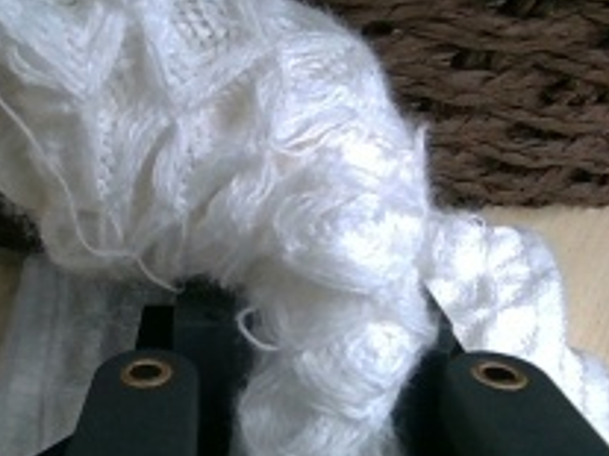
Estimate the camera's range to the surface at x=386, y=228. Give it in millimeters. ~68 mm
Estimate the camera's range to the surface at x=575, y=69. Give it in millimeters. ~106 mm
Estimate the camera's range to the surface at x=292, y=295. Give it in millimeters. ~69 mm
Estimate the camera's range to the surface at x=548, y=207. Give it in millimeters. ~160 mm
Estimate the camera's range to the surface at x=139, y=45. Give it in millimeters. ~61 mm
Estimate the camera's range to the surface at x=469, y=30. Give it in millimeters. ~77 mm
